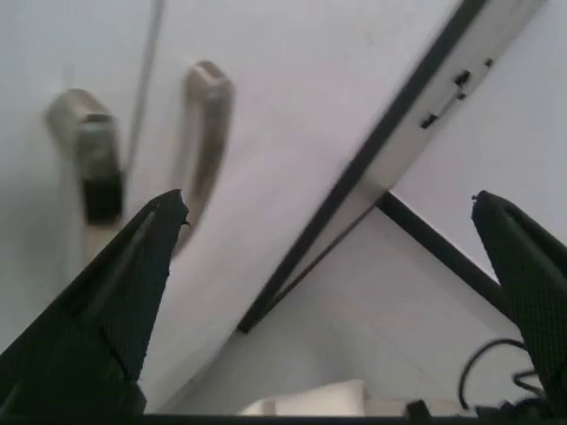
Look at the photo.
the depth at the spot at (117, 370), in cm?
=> 8.8cm
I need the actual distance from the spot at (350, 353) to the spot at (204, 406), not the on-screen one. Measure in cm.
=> 36.2cm
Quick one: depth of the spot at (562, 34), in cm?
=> 76.4cm
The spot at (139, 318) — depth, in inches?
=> 3.9in
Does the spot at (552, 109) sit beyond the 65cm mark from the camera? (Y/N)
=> Y
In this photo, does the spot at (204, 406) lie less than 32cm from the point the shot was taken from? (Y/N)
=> N
